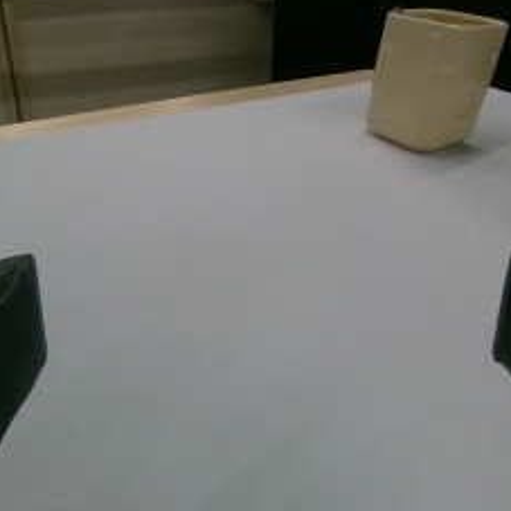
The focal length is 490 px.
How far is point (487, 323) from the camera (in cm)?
25.5
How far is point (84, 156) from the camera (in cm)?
39.9
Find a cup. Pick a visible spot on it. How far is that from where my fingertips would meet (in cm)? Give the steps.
Where the fingertips would meet: at (262, 273), depth ≈ 11.4 cm
Cup: at (433, 77), depth ≈ 40.3 cm
Forward = object depth - fingertip depth = 40.3 - 11.4 = 28.9 cm
Right of the fingertips ≈ 16.6 cm
Down from the fingertips ≈ -14.3 cm
Straight-line distance = sqrt(forward^2 + right^2 + down^2) = sqrt(28.9^2 + 16.6^2 + (-14.3)^2) = 36.3 cm
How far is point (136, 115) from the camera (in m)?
0.54
